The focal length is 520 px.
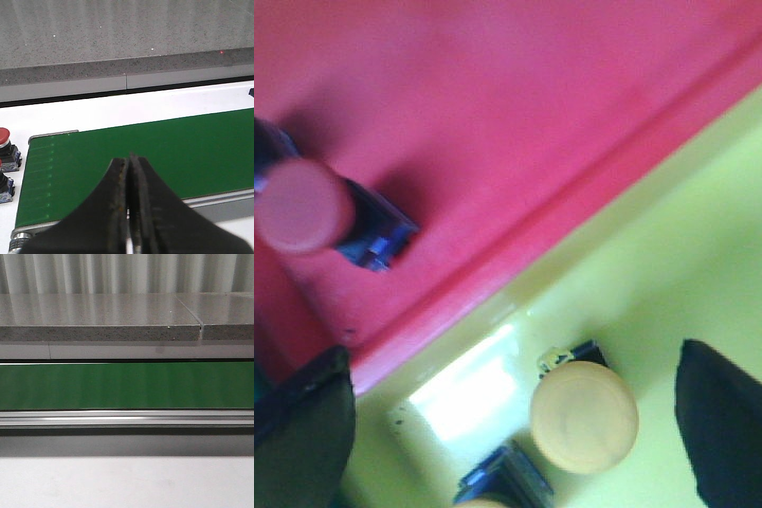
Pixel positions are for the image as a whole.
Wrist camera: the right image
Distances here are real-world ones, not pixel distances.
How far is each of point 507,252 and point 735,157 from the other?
12.1 centimetres

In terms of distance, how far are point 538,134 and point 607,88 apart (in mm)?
42

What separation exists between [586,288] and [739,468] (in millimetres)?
173

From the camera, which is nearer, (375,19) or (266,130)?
(266,130)

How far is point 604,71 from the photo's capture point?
0.264 m

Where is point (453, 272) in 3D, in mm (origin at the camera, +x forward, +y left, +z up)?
(270, 28, -10)

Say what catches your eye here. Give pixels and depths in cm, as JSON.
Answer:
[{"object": "yellow tray", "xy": [749, 221], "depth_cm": 25.0}, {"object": "yellow button", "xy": [584, 415], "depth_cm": 18.3}, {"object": "red tray", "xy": [495, 116], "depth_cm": 27.4}]

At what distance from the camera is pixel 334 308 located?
279mm

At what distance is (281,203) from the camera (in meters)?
0.203

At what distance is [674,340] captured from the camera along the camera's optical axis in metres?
0.252

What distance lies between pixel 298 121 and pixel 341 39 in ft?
0.167

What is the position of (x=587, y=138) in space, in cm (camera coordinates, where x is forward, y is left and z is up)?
(26.4, -4.1, 5.9)

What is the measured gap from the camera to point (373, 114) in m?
0.285

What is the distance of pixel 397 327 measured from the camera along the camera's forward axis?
0.252 metres

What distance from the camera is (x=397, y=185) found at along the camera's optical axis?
28.0 cm

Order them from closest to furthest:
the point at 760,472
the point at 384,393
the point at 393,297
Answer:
1. the point at 760,472
2. the point at 384,393
3. the point at 393,297

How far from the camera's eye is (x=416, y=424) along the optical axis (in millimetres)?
268

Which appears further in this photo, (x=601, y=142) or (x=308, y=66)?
(x=308, y=66)
